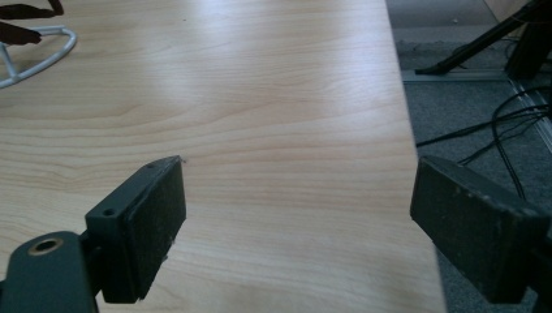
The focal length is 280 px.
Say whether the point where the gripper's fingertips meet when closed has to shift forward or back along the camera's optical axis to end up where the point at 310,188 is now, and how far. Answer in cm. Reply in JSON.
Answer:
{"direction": "forward", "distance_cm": 3.7}

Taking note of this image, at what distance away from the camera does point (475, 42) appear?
3.594 feet

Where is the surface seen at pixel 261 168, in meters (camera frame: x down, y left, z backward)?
(0.007, 0.008, -0.163)

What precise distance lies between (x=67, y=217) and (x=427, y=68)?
4.503 ft

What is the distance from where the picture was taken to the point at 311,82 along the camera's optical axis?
0.21 metres

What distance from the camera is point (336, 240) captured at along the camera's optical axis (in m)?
0.13

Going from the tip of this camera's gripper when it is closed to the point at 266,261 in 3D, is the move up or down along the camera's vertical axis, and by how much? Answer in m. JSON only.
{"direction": "down", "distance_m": 0.040}

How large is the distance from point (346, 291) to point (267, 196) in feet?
0.19

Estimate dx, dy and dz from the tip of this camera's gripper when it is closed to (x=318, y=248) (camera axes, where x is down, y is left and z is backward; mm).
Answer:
(35, -10, -14)

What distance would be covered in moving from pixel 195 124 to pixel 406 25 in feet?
5.65

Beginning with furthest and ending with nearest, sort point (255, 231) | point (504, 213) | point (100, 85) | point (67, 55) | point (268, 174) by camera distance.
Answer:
point (67, 55)
point (100, 85)
point (268, 174)
point (255, 231)
point (504, 213)

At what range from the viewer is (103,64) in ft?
0.94

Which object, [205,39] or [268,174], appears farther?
[205,39]

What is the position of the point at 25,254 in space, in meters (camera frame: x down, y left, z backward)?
(0.020, 0.051, -0.057)

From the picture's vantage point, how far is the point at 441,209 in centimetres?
7.8

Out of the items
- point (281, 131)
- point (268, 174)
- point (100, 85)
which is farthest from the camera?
point (100, 85)

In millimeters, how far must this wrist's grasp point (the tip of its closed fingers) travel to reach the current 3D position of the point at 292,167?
48

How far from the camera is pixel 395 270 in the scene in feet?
0.38

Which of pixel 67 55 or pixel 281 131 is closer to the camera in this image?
pixel 281 131

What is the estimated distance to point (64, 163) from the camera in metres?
0.19

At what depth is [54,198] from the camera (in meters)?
0.17

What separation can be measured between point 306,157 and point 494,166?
0.97 m

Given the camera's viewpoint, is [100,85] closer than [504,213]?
No

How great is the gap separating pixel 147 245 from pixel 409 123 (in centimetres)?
15.5

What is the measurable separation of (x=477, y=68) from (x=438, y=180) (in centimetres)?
138.8

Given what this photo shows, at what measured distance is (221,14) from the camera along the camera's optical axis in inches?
12.79

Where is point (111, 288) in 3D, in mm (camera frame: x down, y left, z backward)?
(31, 38, -66)
